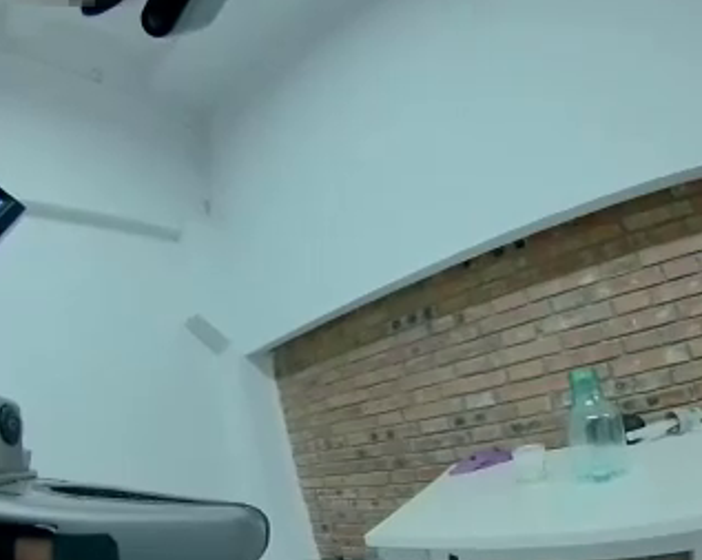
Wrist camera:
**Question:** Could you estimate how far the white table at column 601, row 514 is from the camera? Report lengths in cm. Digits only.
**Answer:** 39.0

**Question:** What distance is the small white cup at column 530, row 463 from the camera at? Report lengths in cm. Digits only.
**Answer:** 63.5

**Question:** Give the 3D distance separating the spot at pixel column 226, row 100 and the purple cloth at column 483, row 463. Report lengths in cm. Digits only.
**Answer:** 241.3

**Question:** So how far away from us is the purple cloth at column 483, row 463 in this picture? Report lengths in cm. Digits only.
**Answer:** 88.1

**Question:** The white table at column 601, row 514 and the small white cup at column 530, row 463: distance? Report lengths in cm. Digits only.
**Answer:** 24.8

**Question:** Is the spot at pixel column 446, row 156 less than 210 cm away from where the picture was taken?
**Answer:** yes

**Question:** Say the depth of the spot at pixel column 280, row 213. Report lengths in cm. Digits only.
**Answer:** 159.0

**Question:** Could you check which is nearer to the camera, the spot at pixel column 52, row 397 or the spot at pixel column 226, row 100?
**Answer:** spot at pixel column 52, row 397

